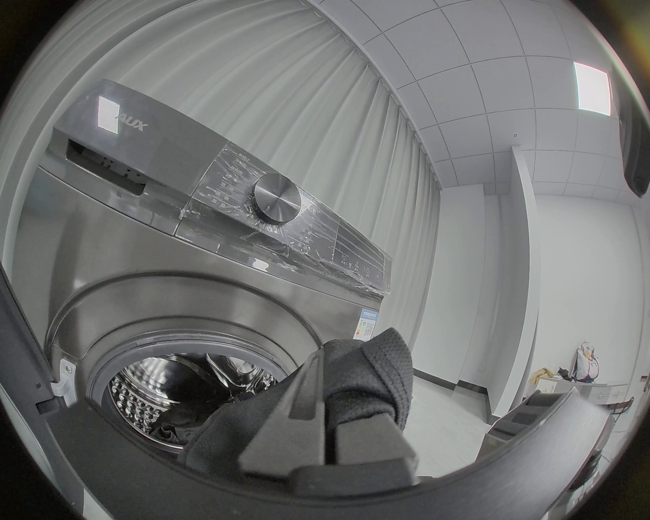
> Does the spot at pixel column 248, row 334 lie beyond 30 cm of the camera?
no
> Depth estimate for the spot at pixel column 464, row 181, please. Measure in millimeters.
Estimated at 2185 mm.
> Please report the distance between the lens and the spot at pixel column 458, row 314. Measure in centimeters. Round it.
Looks like 185 cm.
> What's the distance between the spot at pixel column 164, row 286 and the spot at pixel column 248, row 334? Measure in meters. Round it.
Roughly 0.11 m in a straight line.
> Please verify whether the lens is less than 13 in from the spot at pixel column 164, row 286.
yes
